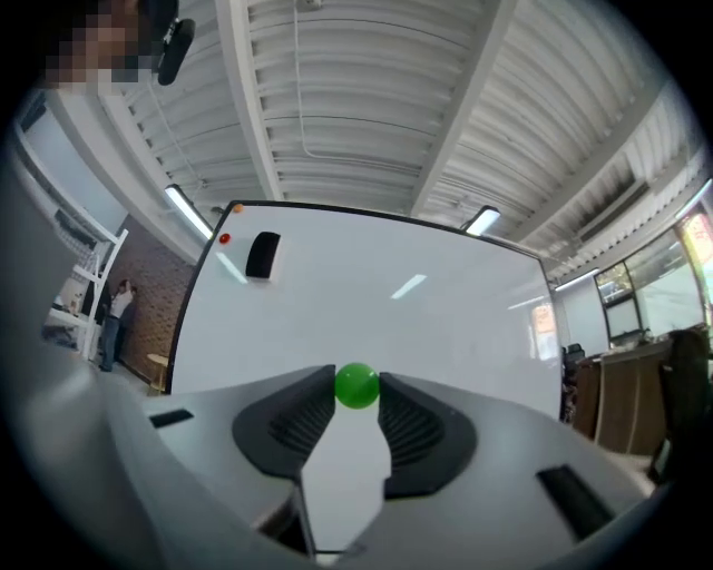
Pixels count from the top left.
(1) Locate a whiteboard with one point.
Solution: (379, 316)
(2) Between the surface at (484, 168) and the surface at (460, 214), which is at greater depth?
Solution: The surface at (460, 214)
(3) Could you check if the green magnet is closer to the camera than 50 millimetres?
Solution: No
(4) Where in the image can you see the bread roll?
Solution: No bread roll in view, so I can't say.
(5) More than 700 millimetres between the camera and the surface at (214, 292)?
Solution: No
